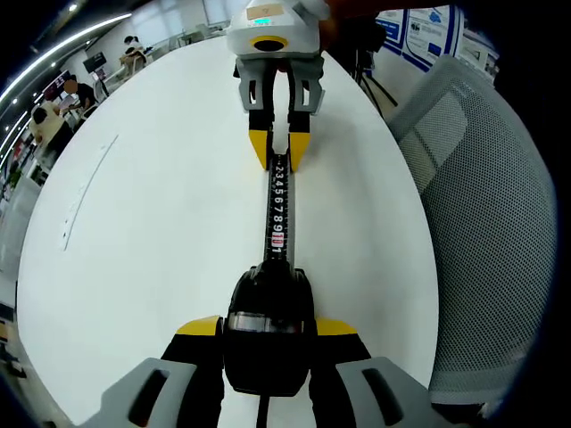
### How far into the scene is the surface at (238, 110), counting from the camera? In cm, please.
27.7 cm

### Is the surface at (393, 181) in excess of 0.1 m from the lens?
yes

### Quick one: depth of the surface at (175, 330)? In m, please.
0.146 m

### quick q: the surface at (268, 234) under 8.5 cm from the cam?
no

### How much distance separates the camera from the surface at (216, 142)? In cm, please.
24.3 cm

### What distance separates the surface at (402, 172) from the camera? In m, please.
0.210 m

